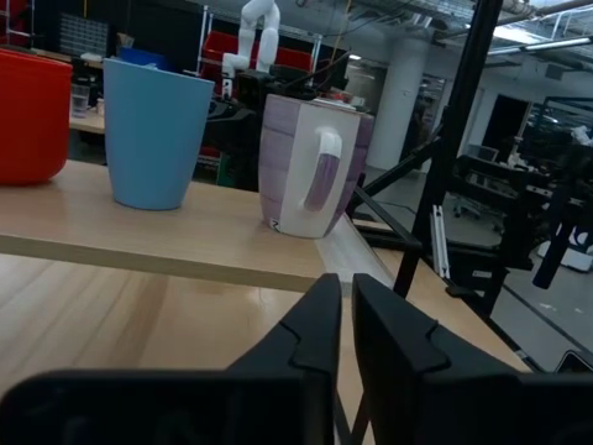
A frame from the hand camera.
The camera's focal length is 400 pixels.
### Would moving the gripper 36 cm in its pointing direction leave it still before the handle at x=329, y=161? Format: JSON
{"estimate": false}

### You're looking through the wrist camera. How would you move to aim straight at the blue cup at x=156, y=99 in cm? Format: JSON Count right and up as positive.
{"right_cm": -12.6, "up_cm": 4.4}

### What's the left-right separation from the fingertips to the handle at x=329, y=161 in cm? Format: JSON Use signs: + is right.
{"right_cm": -0.2}

